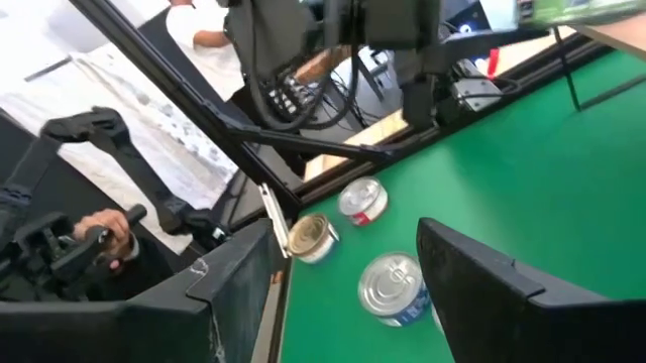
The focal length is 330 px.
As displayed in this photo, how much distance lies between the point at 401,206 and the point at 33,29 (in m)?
3.190

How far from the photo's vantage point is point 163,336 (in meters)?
0.042

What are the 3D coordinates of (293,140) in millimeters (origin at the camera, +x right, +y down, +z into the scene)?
(-51, -69, 599)

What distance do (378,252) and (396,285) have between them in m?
0.100

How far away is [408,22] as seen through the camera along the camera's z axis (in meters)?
0.216

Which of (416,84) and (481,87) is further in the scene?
(481,87)

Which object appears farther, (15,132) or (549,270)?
(15,132)

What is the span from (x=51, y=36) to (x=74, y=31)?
0.561 feet

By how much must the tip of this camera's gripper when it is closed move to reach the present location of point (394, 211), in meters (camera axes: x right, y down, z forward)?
(0.106, 0.034, 0.417)

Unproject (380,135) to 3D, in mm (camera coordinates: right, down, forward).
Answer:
(127, -92, 709)

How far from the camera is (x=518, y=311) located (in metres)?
0.062

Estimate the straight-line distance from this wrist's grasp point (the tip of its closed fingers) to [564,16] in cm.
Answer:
24.9

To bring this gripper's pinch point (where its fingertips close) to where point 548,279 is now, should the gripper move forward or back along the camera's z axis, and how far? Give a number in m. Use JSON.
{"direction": "back", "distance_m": 0.043}

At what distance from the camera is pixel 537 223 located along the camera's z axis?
14.47 inches

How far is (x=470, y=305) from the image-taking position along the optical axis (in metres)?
0.077

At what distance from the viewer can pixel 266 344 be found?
1.623 ft

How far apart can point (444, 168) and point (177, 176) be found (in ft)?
8.846

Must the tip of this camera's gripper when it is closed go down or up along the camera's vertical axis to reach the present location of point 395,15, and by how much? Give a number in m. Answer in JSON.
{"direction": "up", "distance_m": 0.126}

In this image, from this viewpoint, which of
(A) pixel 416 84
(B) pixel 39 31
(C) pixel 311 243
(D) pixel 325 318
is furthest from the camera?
(B) pixel 39 31

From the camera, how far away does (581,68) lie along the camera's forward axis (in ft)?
1.602

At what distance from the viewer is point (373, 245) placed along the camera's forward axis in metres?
0.502

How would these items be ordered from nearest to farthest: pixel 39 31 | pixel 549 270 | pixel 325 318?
pixel 549 270 → pixel 325 318 → pixel 39 31

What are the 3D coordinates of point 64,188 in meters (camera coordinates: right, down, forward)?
(-1.545, 0.059, 1.950)

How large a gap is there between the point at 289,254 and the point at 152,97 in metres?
2.814

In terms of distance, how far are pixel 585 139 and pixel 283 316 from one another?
19.10 inches

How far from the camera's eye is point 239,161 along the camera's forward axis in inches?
24.42

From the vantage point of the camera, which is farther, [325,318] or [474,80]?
[474,80]
